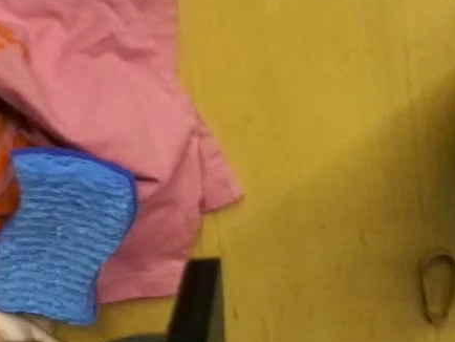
gripper aperture needed for the blue sponge, in inches?
Answer: 2.4 in
Estimate depth: the blue sponge. Give it in inches.
Answer: 16.6 in
What is the depth value of the pink cloth, in inches?
Answer: 17.5 in
